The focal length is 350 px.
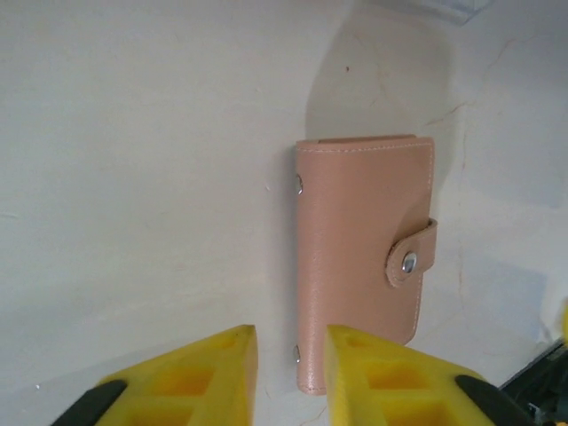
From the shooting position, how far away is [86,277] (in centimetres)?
10.6

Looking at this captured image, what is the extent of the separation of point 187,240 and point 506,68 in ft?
0.69

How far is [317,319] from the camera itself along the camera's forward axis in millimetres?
137

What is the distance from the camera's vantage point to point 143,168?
4.28 inches

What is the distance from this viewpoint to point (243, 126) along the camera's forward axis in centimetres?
12.4

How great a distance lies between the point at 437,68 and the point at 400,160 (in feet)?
0.21

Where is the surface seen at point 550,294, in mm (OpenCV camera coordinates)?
(246, 75, 318)

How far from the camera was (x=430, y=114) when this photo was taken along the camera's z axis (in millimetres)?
178

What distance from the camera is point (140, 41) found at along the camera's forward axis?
0.10 meters

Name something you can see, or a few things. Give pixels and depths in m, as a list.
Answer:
- card holder [359,257]: 0.140 m

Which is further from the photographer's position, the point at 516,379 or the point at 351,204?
the point at 516,379

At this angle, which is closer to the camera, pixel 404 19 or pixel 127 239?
pixel 127 239

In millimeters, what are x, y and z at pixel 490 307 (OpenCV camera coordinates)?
(153, 71, 257)

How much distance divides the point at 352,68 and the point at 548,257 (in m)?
0.27

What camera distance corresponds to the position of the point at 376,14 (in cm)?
14.7

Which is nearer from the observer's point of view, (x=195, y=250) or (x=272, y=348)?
(x=195, y=250)

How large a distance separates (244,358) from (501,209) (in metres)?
0.23

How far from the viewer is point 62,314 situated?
0.342 ft
